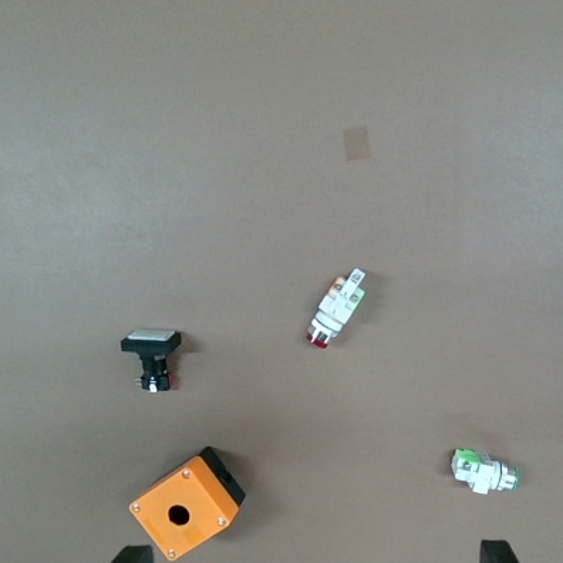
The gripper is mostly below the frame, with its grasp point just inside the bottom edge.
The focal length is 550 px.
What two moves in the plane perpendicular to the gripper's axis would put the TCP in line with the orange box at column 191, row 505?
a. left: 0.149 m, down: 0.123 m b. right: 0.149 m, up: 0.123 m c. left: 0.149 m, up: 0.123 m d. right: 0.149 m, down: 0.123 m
a
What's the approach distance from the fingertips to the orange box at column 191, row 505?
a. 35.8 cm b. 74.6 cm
a
